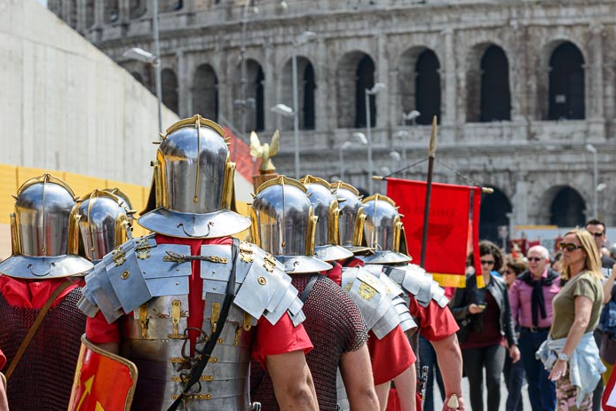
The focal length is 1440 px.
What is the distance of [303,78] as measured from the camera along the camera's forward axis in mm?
50727

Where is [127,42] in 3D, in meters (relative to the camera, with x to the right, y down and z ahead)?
(-6.60, -5.97, 52.56)

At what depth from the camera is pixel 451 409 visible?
25.1 feet

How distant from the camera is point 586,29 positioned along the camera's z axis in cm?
4557

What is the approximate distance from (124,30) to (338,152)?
33.6 ft

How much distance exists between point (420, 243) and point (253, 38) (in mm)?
37813

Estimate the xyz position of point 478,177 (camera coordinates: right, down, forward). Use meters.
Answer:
(5.56, -0.92, 46.87)

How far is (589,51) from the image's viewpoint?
4569 centimetres

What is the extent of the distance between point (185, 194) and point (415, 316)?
116 inches

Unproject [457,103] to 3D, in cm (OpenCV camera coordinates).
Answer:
(488, -333, 4706)

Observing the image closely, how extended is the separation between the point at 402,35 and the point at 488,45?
284 centimetres

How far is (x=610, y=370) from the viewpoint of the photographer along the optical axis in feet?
38.4

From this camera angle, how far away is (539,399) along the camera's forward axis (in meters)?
13.0

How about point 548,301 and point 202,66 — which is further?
point 202,66

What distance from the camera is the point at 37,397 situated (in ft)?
19.1

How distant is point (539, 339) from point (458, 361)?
19.5 ft

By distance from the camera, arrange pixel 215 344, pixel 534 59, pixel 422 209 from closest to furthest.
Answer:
pixel 215 344 < pixel 422 209 < pixel 534 59

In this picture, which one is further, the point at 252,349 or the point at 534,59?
the point at 534,59

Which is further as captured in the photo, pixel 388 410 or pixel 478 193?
pixel 478 193

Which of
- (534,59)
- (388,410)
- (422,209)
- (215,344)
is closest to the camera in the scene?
(215,344)

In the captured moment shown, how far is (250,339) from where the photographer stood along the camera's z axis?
181 inches

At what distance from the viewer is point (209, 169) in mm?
4661

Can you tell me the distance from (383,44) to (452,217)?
3582 cm
